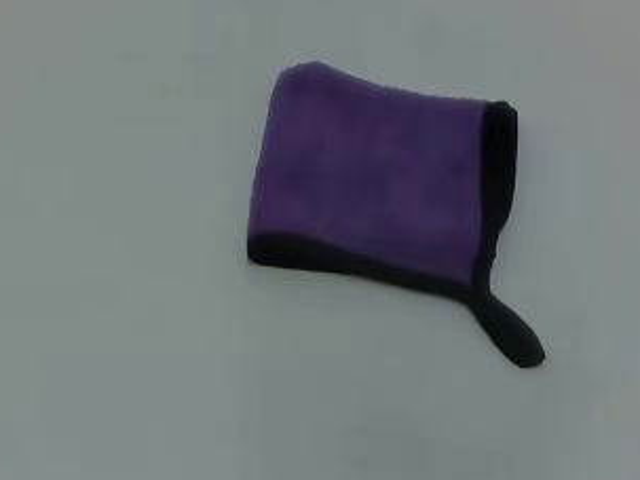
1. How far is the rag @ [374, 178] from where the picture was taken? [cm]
~59.6 cm.
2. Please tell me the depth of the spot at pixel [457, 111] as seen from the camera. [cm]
~62.0 cm.
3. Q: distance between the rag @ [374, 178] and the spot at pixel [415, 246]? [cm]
~3.8 cm.
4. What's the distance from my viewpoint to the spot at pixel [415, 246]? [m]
~0.581 m.
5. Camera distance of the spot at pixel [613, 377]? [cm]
~56.2 cm.
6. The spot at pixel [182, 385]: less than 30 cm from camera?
No.
